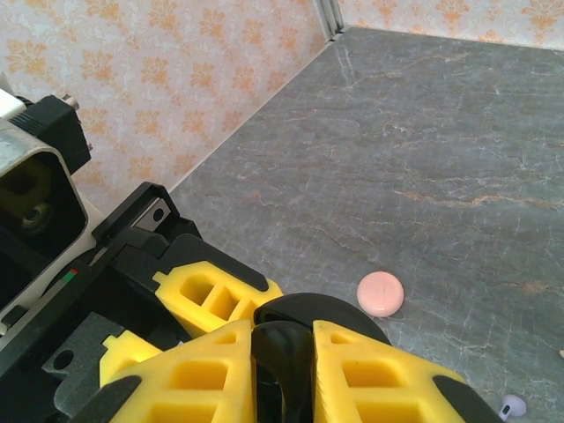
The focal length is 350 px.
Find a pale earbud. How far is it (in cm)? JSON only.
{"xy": [512, 406], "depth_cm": 27.8}
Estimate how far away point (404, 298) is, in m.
0.371
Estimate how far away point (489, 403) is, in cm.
29.3
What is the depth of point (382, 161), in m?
0.494
